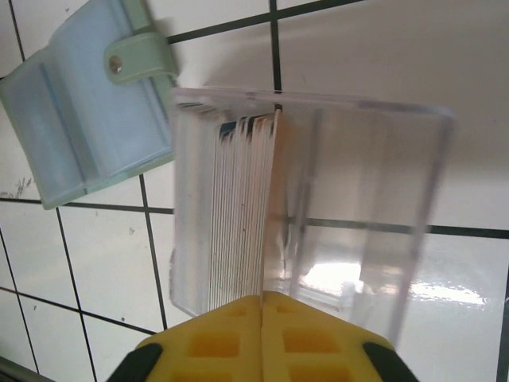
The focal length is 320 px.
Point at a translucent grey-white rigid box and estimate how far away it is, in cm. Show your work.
Position in the image: (368, 157)
Edge pixels: (176, 198), (426, 226)
Apparent size = sqrt((426 - 176)**2 + (226 - 198)**2) = 252 px
Physical size ~ 12.0 cm
Distance = focal length * physical size / apparent size = 320 * 12.0 / 252 = 15.2 cm
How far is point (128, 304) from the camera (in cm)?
24.5
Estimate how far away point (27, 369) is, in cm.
35.3
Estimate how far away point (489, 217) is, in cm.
12.8
